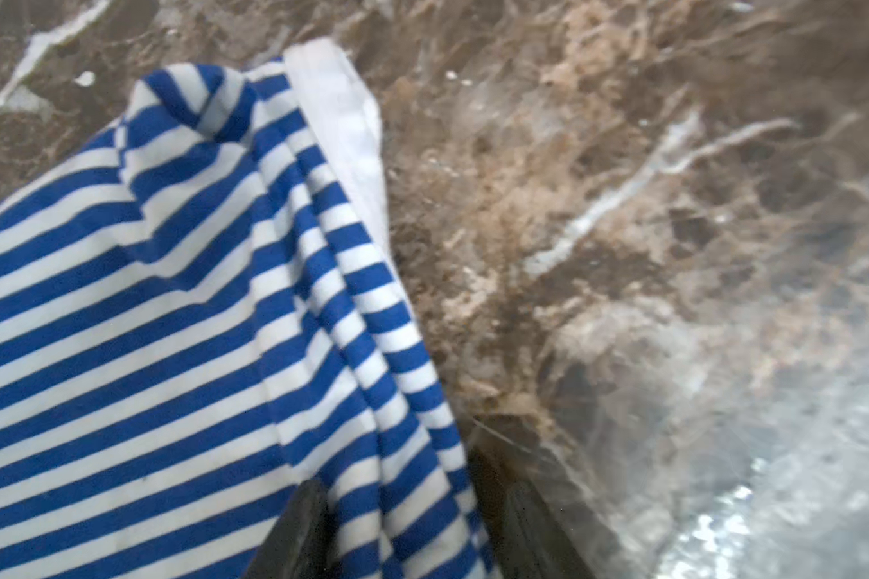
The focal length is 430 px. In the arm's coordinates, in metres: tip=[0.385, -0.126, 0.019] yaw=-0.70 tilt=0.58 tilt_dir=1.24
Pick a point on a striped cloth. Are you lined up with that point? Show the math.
Striped cloth: at (81, 393)
Going straight down, the gripper lands at: (416, 501)
Offset right in the image: about -0.086 m
Offset up in the image: about 0.019 m
Image right, in the arm's axes = (cos(yaw), sin(yaw)) = (cos(-0.70), sin(-0.70)) = (0.765, -0.644)
Image up, in the arm's axes = (-sin(yaw), cos(yaw)) = (0.644, 0.765)
Move = offset right * image right + offset up * image up = -0.086 * (0.765, -0.644) + 0.019 * (0.644, 0.765) = (-0.054, 0.070) m
New position = tip + move = (0.385, -0.126) + (-0.054, 0.070) = (0.331, -0.056) m
Distance to move = sqrt((-0.054)^2 + 0.070^2) = 0.088 m
Lined up (within 0.02 m)? 0.088 >= 0.02, so no
